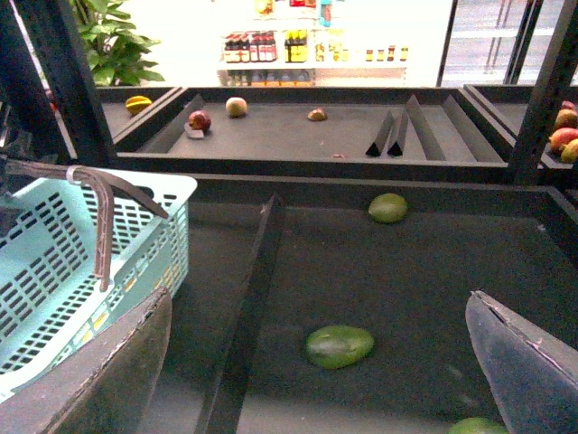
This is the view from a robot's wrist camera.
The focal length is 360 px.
From the image, estimate how long the dark green fruit really is. Tell me briefly.
The overall length of the dark green fruit works out to 9.9 cm.
Measure the width of the dark green fruit from the image. Tell me briefly.
Measured across, the dark green fruit comes to 6.0 cm.
Depth estimate for the basket, please. Tell me briefly.
Looking through the camera, the basket is about 64.3 cm away.
